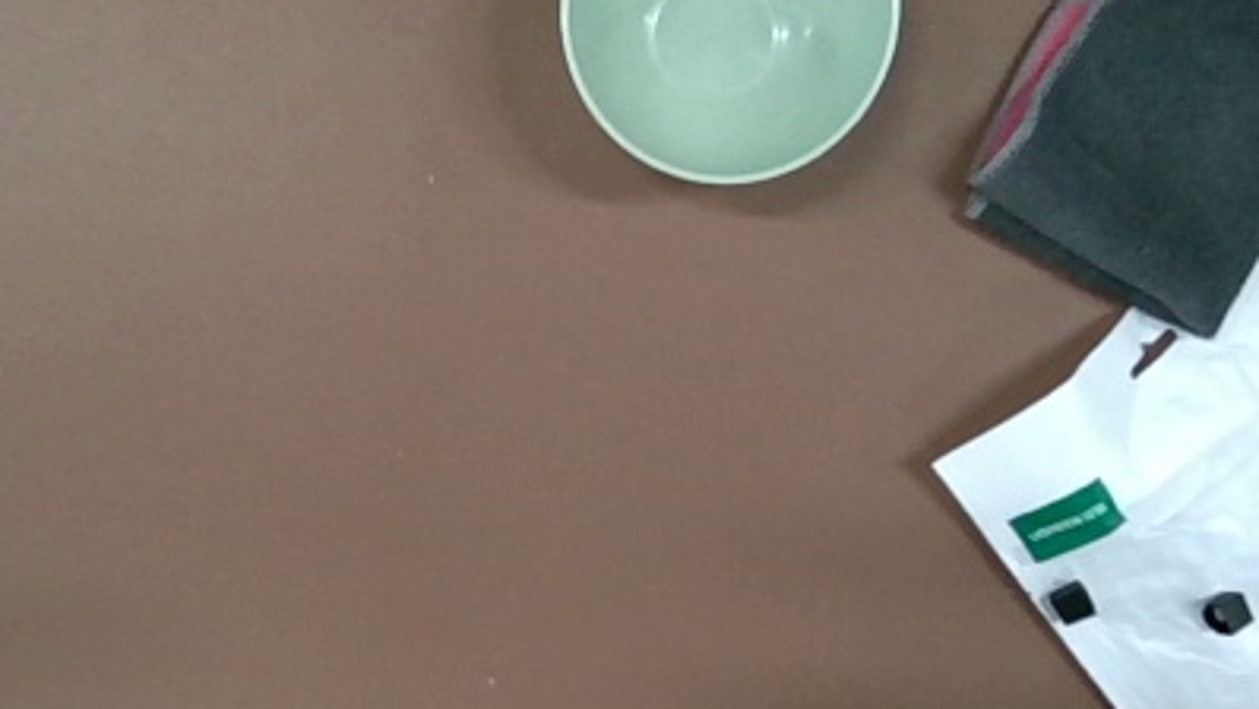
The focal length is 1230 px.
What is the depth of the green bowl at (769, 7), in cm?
44.4
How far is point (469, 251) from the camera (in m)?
0.505
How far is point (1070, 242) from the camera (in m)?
0.487
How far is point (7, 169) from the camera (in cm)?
50.1
